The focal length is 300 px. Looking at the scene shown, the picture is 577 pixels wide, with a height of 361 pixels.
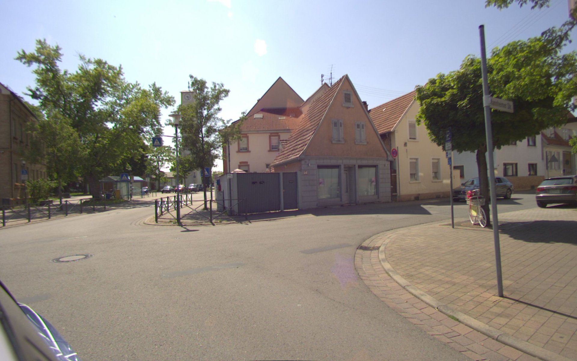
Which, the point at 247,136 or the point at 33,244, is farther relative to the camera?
the point at 247,136

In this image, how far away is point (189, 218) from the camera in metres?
14.6

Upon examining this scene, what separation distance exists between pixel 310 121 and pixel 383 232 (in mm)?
11539

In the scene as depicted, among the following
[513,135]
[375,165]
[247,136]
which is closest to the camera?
[513,135]

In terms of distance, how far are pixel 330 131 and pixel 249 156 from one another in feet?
57.8

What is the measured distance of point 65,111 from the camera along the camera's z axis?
31681mm

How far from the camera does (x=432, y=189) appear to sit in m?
21.4

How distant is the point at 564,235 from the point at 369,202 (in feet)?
37.8

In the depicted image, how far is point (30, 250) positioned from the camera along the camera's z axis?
7.20 metres

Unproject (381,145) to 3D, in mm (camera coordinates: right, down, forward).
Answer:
(6188, -2077, 19032)

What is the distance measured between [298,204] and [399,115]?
32.9ft

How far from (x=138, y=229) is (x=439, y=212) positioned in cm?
1282

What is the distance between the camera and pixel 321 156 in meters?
16.7

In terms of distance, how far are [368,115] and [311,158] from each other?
502cm

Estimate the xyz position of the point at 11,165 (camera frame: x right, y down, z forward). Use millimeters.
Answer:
(-24077, -1239, 26471)

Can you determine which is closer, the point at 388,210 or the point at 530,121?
the point at 530,121

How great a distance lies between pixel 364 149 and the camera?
18.3 metres

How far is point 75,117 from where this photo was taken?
29.9 metres

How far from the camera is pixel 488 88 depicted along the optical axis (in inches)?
153

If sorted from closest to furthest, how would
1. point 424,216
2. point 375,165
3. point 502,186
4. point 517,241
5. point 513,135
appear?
point 502,186
point 517,241
point 513,135
point 424,216
point 375,165

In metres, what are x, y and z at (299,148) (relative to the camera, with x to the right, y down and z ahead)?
(0.91, -1.76, 17.48)

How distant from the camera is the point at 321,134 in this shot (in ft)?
55.1
